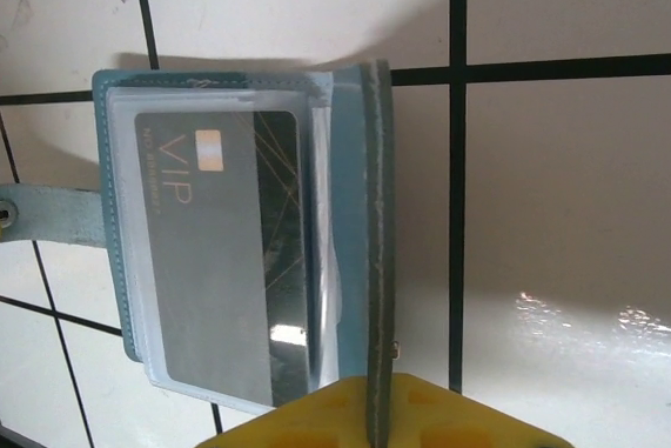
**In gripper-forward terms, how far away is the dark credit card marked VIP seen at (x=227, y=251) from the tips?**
I'd say 0.046 metres.

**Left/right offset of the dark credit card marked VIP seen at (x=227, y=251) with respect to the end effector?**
It comes to 0.042 metres to the left.

